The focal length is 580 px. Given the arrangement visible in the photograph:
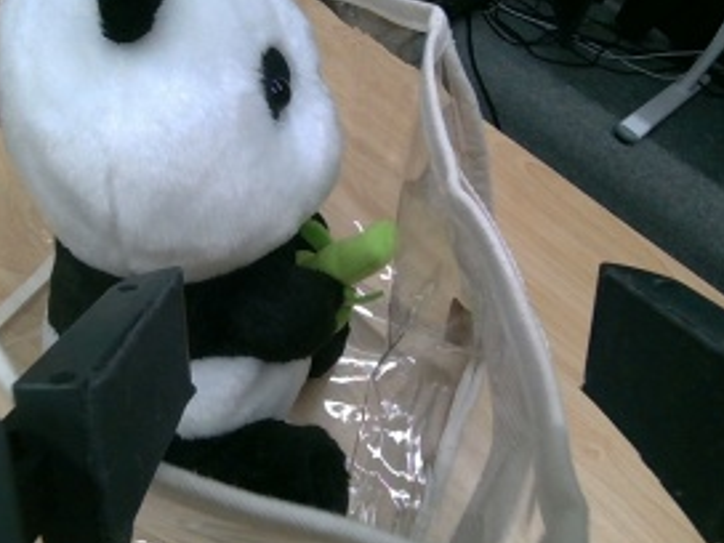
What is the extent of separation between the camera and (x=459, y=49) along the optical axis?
166.9 cm

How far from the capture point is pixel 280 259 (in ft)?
0.655

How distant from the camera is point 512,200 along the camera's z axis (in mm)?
433

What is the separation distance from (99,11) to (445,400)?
0.259 m

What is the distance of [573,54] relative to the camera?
68.89 inches

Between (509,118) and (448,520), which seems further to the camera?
(509,118)

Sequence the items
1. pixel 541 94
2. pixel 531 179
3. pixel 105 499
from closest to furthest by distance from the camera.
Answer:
pixel 105 499 → pixel 531 179 → pixel 541 94

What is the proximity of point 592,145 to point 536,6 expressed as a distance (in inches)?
24.85

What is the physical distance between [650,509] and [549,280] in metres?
0.148

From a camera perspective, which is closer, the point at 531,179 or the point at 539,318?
the point at 539,318

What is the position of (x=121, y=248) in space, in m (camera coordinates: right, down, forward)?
(-0.065, -0.006, 0.153)

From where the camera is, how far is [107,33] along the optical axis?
139 millimetres

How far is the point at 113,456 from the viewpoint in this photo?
6.8cm

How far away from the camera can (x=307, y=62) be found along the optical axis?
0.626 feet

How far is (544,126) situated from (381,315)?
1.339 m

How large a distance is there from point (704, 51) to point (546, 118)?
483mm

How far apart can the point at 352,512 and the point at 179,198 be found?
0.197 meters

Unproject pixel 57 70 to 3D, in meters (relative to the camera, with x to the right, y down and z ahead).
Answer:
(-0.076, -0.050, 0.140)

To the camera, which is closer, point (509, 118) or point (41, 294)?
point (41, 294)

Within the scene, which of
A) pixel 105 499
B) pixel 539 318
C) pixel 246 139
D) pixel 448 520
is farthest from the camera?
pixel 539 318

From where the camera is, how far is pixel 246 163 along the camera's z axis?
160 mm

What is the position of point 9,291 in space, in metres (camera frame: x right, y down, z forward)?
(-0.195, 0.011, 0.311)

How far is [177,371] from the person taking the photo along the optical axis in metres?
0.090
